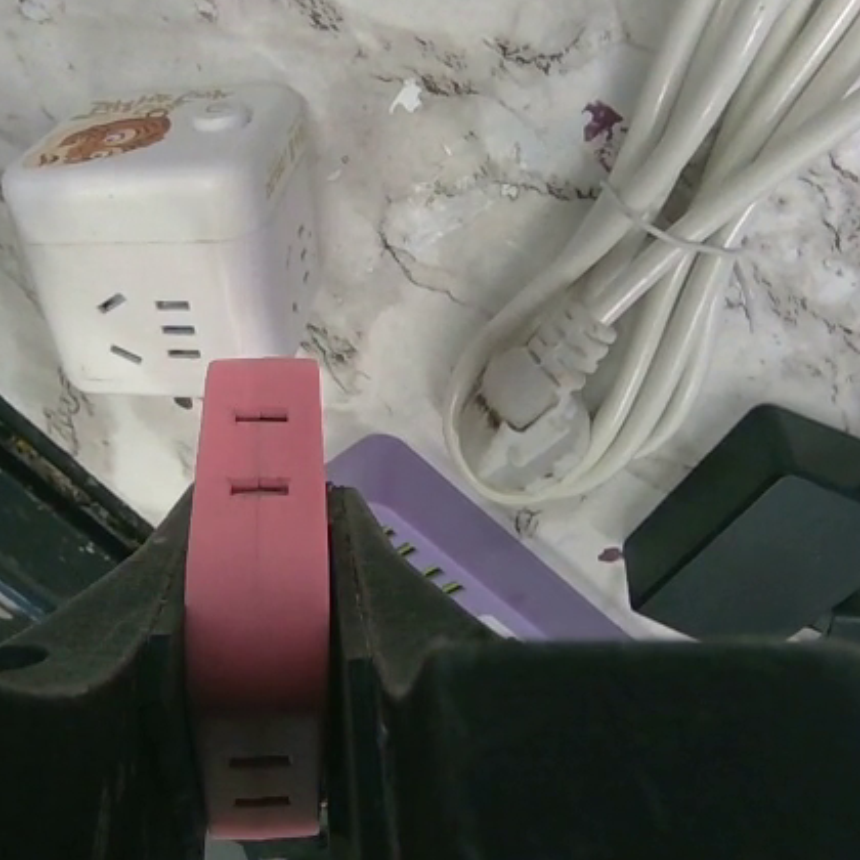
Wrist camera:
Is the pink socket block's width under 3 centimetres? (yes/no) Yes.
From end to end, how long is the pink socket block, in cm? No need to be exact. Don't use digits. Seven centimetres.
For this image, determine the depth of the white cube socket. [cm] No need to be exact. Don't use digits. Sixteen centimetres.
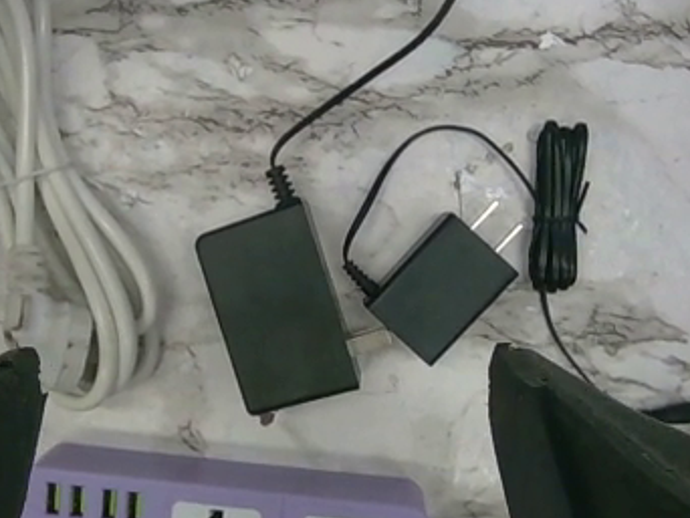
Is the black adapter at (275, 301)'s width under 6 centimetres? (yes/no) Yes.
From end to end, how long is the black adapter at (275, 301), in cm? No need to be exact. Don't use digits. Seven centimetres.
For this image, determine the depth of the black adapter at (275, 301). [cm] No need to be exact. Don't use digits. Twenty-nine centimetres.
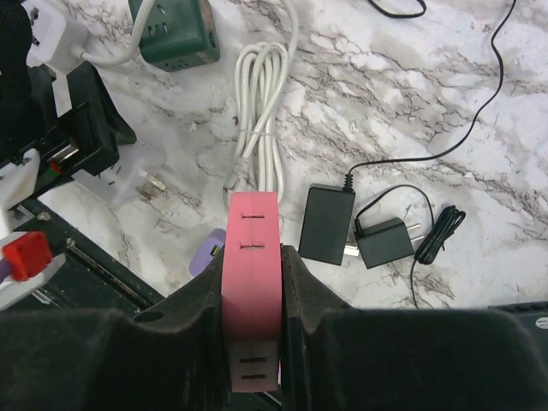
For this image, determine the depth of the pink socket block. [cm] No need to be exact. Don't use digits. Nine centimetres.
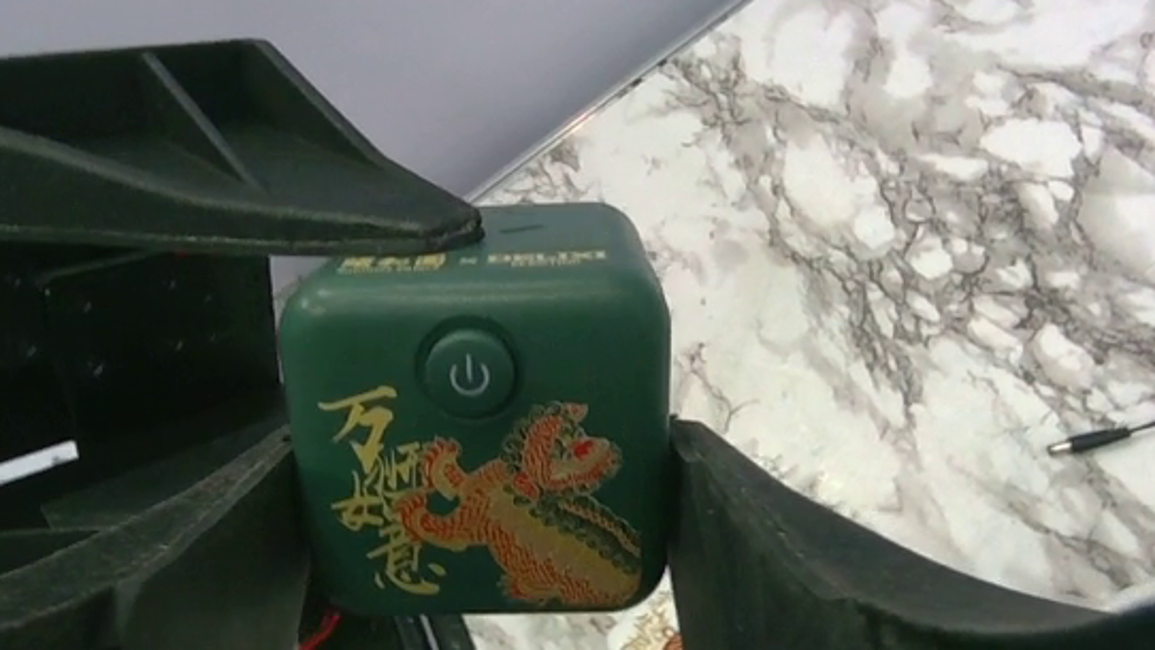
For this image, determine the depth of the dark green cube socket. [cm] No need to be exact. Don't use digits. Twelve centimetres.
